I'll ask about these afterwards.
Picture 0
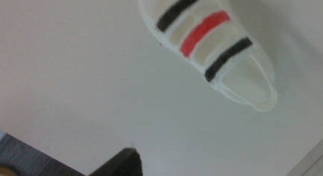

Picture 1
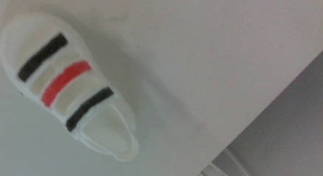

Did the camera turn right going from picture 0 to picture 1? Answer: yes
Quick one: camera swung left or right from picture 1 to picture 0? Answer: left
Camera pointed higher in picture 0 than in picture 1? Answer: no
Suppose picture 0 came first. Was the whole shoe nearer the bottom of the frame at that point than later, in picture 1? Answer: no
